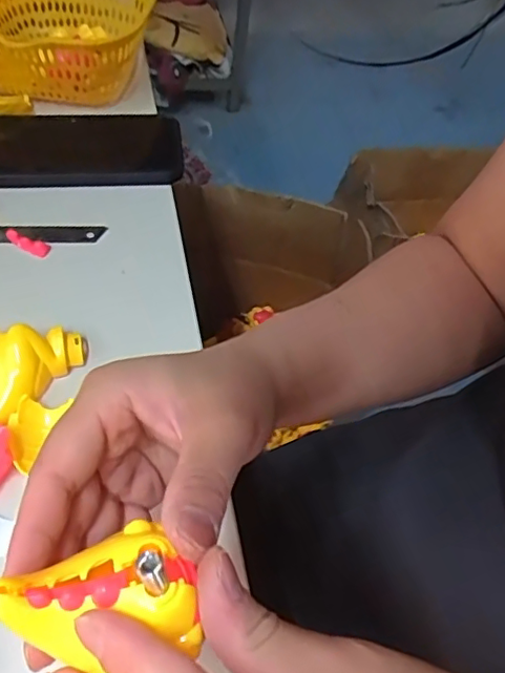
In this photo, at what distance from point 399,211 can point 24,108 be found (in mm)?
964

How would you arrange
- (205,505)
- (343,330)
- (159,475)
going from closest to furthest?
(205,505)
(159,475)
(343,330)

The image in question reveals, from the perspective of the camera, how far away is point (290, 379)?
0.929ft

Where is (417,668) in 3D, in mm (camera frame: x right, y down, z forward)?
(48, 96, 176)

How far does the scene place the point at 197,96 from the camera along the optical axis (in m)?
1.78

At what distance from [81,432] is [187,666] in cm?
9.3

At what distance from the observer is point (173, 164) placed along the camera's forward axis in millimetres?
486

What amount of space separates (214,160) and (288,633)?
1651mm

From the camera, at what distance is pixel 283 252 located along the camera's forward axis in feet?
3.33

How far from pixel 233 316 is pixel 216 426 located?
0.91 meters

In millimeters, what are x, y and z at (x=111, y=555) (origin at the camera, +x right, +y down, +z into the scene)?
(-44, 68, 185)

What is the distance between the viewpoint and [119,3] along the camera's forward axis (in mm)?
576

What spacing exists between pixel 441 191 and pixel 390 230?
267 millimetres

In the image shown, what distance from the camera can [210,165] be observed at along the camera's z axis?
169.3cm

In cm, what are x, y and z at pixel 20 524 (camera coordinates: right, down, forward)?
(-7.7, 6.2, 19.6)

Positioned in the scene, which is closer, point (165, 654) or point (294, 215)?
point (165, 654)

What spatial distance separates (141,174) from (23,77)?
0.15 metres

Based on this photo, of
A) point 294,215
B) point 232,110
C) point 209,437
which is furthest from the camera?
point 232,110

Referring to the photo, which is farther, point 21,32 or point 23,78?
point 21,32

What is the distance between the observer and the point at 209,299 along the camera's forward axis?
3.473 feet

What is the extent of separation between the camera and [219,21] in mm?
1930

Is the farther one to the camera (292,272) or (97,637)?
(292,272)

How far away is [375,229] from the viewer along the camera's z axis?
1087mm
